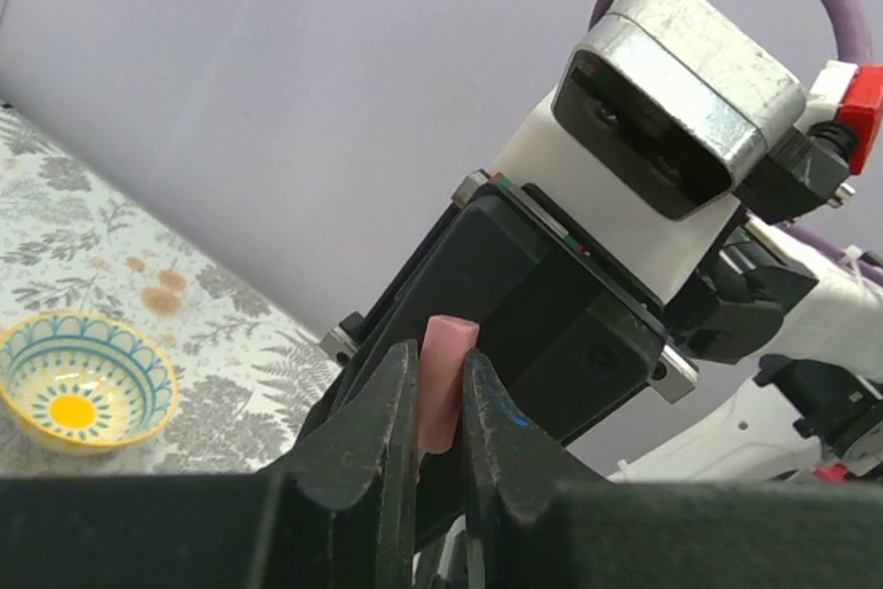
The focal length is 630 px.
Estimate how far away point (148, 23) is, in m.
0.699
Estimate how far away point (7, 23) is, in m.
0.729
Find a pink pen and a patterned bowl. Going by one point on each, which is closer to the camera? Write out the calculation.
Pink pen: at (447, 360), depth ≈ 13.7 cm
Patterned bowl: at (10, 371), depth ≈ 42.7 cm
Compare the depths: 13.7 < 42.7
Answer: pink pen
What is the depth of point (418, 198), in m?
0.710
